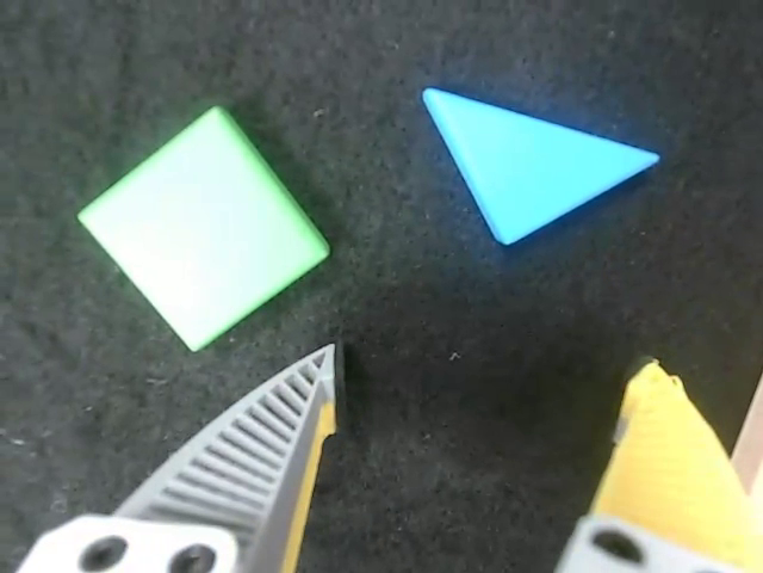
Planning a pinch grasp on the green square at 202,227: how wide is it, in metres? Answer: 0.036 metres
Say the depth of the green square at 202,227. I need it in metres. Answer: 0.106 metres
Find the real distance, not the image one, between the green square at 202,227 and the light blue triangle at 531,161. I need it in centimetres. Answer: 6.5 centimetres
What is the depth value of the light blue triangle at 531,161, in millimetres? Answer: 105 millimetres
